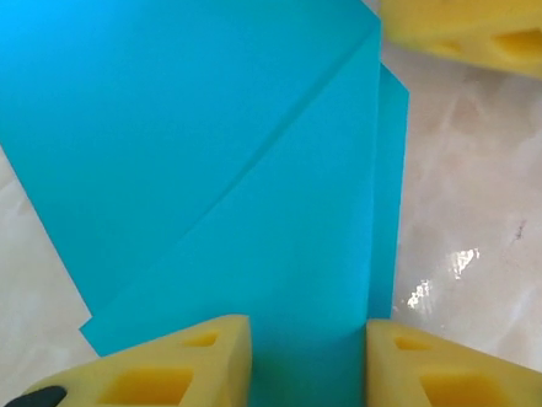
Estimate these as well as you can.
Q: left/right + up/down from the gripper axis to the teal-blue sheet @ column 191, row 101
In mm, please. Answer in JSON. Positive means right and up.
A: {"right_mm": -31, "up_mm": 31}
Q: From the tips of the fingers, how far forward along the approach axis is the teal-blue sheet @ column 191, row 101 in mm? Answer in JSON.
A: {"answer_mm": 53}
